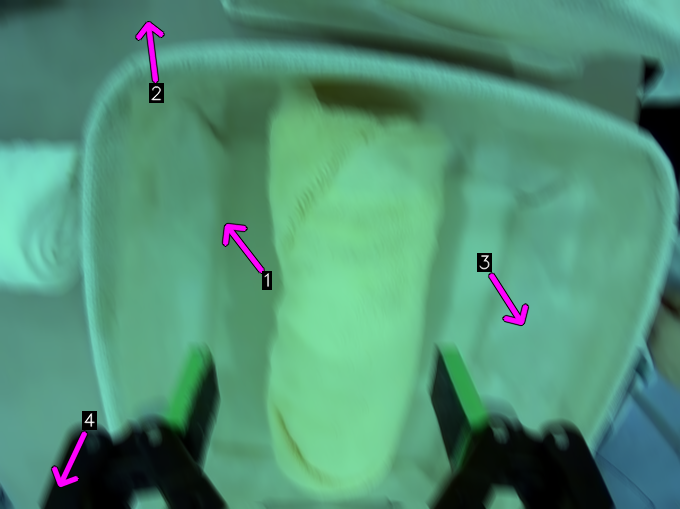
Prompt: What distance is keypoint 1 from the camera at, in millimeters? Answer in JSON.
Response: {"estimate_mm": 234}

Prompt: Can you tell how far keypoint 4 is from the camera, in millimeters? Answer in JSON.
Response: {"estimate_mm": 69}

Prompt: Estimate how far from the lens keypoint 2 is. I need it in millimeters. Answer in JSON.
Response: {"estimate_mm": 199}

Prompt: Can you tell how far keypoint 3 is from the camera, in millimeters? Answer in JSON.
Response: {"estimate_mm": 233}

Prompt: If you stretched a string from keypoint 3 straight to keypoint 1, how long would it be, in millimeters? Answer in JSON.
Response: {"estimate_mm": 188}

